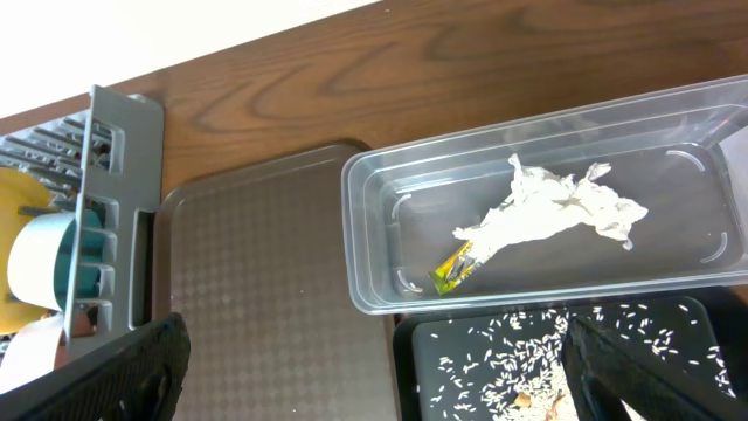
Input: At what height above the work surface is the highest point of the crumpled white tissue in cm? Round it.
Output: 6 cm
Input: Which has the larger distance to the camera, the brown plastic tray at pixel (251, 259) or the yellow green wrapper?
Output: the brown plastic tray
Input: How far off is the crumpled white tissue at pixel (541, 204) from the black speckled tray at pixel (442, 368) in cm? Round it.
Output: 18 cm
